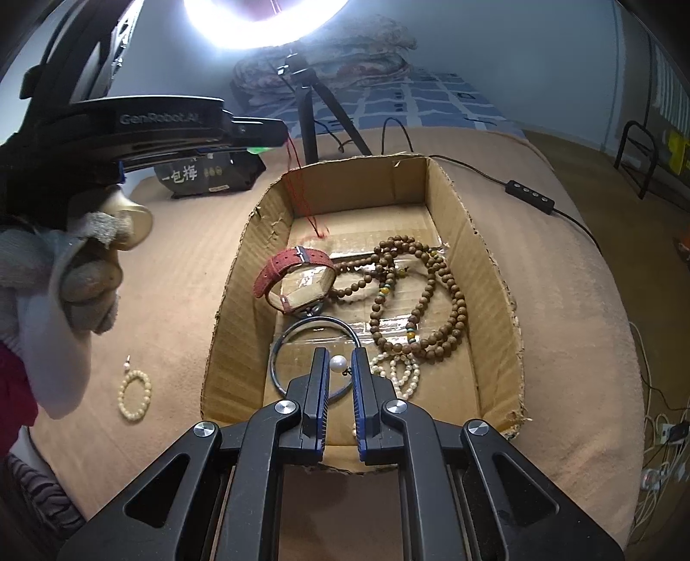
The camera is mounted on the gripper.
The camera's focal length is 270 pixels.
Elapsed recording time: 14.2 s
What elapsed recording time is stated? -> The stated elapsed recording time is 14.2 seconds.
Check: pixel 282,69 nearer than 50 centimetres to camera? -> yes
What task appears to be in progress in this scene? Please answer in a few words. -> Sorting or picking up jewellery
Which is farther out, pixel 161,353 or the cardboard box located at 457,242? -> pixel 161,353
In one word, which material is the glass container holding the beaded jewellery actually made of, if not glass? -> Cardboard
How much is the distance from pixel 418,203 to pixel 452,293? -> approx. 12.6 centimetres
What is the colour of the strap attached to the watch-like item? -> Dark red
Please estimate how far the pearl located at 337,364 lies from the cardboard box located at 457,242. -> approx. 13.9 centimetres
